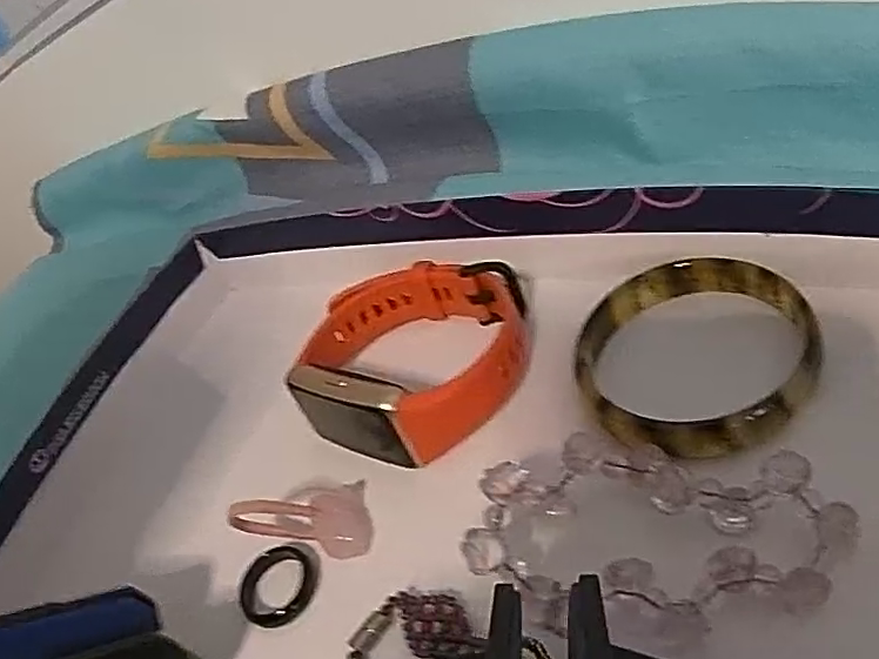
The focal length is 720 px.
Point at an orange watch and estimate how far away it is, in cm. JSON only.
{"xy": [377, 417], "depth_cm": 16.9}
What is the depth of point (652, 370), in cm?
17.8
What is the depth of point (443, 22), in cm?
27.5
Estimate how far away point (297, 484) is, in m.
0.192
